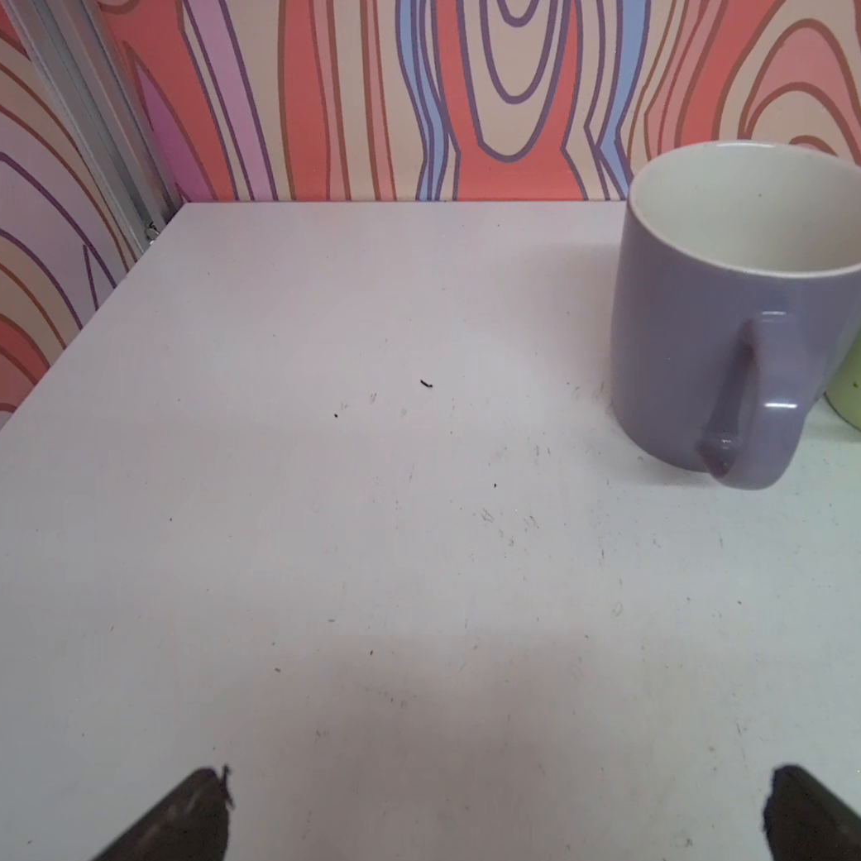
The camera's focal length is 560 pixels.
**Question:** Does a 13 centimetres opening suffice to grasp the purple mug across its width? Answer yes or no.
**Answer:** yes

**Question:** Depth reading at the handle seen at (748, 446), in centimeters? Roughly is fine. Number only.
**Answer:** 16

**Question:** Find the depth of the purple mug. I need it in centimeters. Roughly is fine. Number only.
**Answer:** 22

